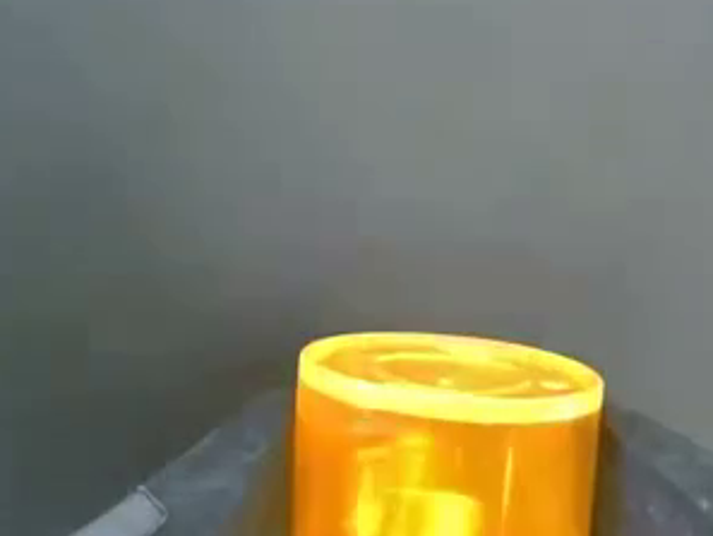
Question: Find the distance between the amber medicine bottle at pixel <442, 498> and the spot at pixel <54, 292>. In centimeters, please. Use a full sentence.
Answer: The estimated distance from the spot at pixel <54, 292> to the amber medicine bottle at pixel <442, 498> is 6.8 centimeters.

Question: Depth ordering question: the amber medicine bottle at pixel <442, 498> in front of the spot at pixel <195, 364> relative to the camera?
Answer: yes

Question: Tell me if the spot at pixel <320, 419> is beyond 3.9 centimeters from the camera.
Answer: yes

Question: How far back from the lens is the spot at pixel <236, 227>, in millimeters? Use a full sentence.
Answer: From the viewpoint of this photo, the spot at pixel <236, 227> is 125 millimeters away.

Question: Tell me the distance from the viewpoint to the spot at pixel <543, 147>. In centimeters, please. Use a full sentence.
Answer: In camera coordinates, the spot at pixel <543, 147> has a depth of 14.1 centimeters.

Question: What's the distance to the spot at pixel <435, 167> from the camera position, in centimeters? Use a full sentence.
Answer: Measured from the camera, the spot at pixel <435, 167> is 13.5 centimeters away.

